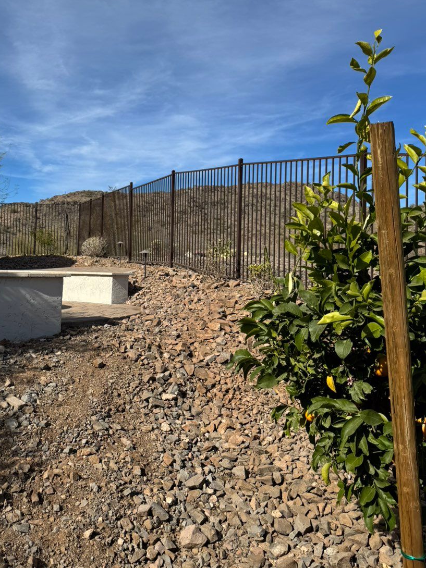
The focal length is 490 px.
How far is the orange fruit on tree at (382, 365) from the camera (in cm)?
264.6
